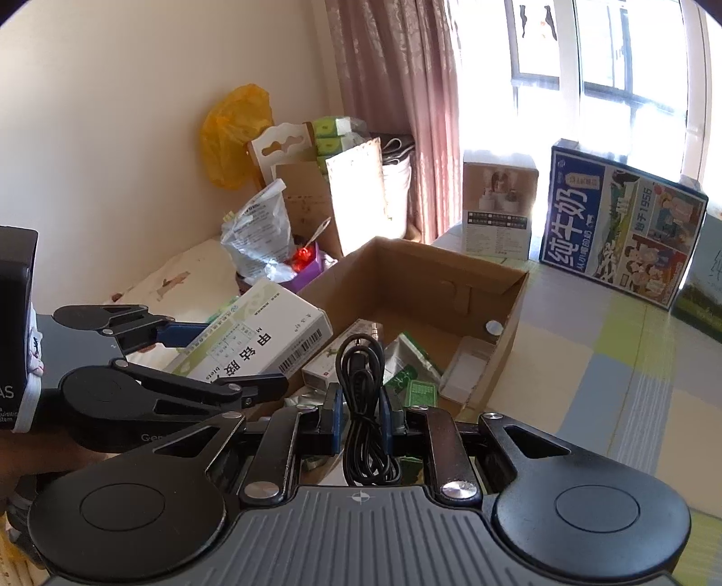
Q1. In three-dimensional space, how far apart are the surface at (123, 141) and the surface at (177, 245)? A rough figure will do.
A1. 23 in.

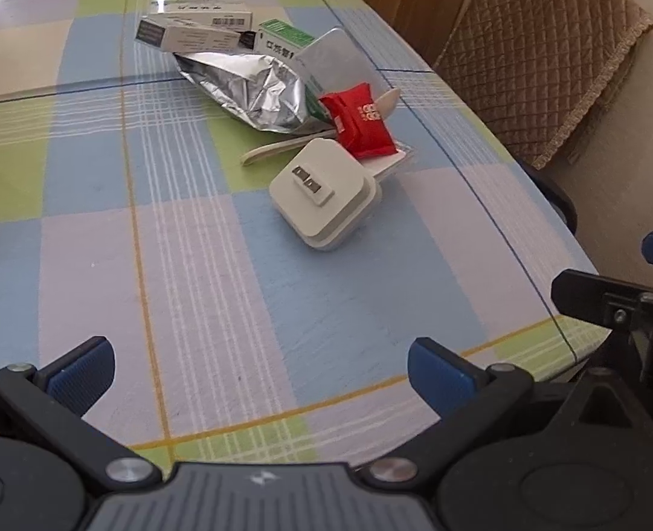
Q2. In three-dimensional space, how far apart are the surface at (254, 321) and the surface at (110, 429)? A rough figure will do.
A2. 4 in.

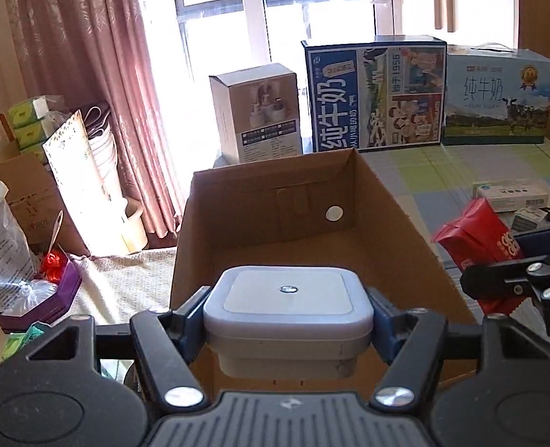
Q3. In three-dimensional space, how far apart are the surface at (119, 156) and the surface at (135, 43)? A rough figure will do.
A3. 21 in.

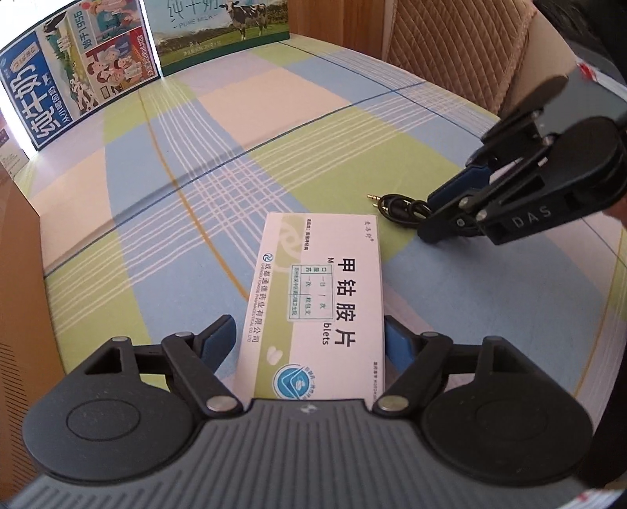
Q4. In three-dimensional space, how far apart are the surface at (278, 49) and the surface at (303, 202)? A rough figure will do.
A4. 16 in.

